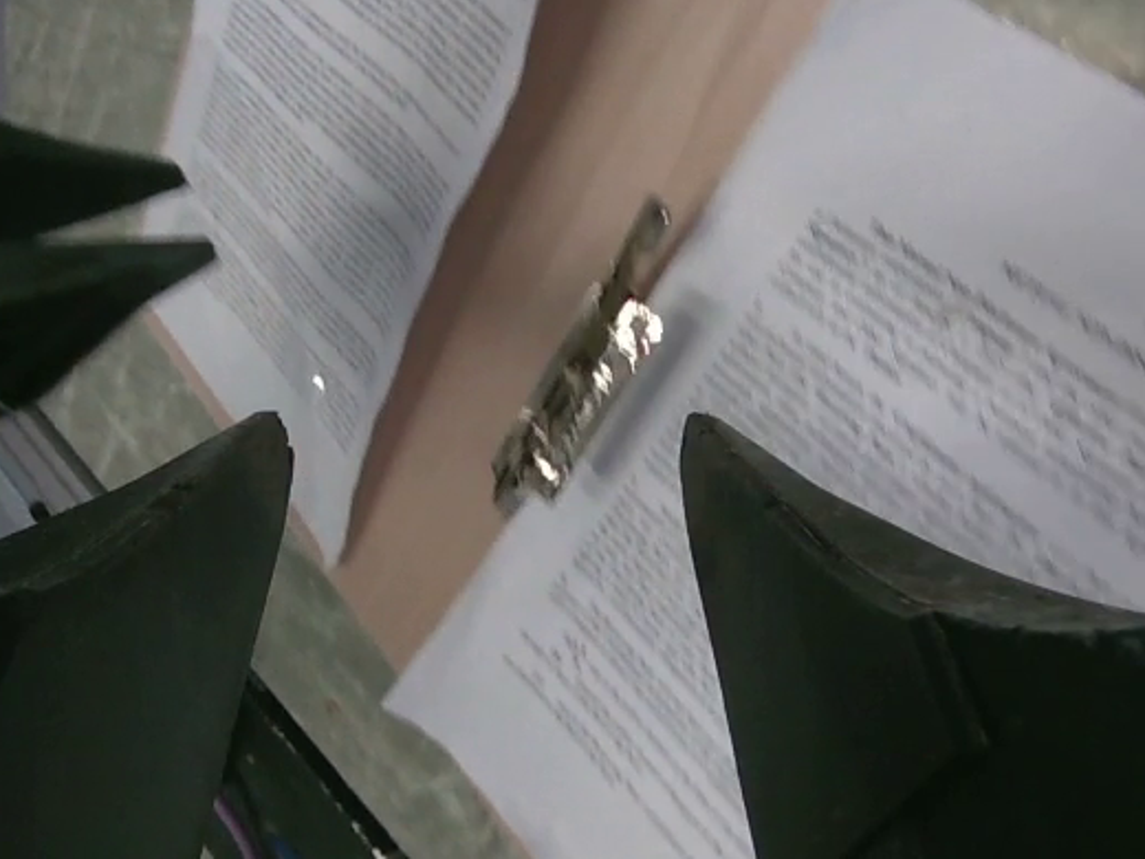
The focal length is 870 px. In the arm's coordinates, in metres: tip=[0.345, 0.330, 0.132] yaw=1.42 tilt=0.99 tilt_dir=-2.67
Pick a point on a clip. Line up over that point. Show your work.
Clip: at (584, 379)
Going straight down, the gripper lands at: (776, 356)
Offset right in the image ≈ -0.062 m
Offset up in the image ≈ -0.013 m
Image right, in the arm's axes = (cos(yaw), sin(yaw)) = (cos(1.42), sin(1.42)) = (0.150, 0.989)
Image up, in the arm's axes = (-sin(yaw), cos(yaw)) = (-0.989, 0.150)
Move = offset right × image right + offset up × image up = -0.062 × (0.150, 0.989) + (-0.013) × (-0.989, 0.150) = (0.004, -0.063) m
New position = tip + move = (0.345, 0.330) + (0.004, -0.063) = (0.349, 0.267) m
Distance to move = √(0.004² + (-0.063)²) = 0.063 m
Lined up to begin with (within 0.02 m)? 0.063 ≥ 0.02, so no
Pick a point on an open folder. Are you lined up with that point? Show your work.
Open folder: at (672, 45)
Going straight down, the gripper lands at: (776, 356)
Offset right in the image ≈ -0.033 m
Offset up in the image ≈ 0.084 m
Image right, in the arm's axes = (cos(yaw), sin(yaw)) = (cos(1.42), sin(1.42)) = (0.150, 0.989)
Image up, in the arm's axes = (-sin(yaw), cos(yaw)) = (-0.989, 0.150)
Move = offset right × image right + offset up × image up = -0.033 × (0.150, 0.989) + 0.084 × (-0.989, 0.150) = (-0.088, -0.020) m
New position = tip + move = (0.345, 0.330) + (-0.088, -0.020) = (0.257, 0.310) m
Distance to move = √((-0.088)² + (-0.020)²) = 0.090 m
Lined up (within 0.02 m)? 0.090 ≥ 0.02, so no
